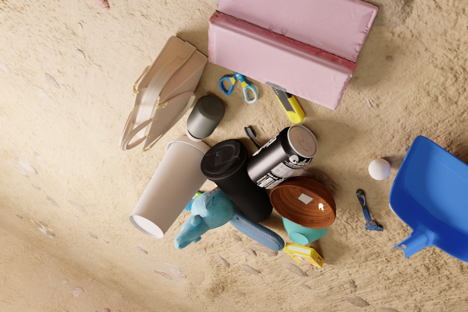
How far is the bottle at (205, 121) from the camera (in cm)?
81.3
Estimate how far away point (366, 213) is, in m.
0.863
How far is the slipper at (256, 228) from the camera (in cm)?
106.4
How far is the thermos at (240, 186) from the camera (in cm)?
90.9
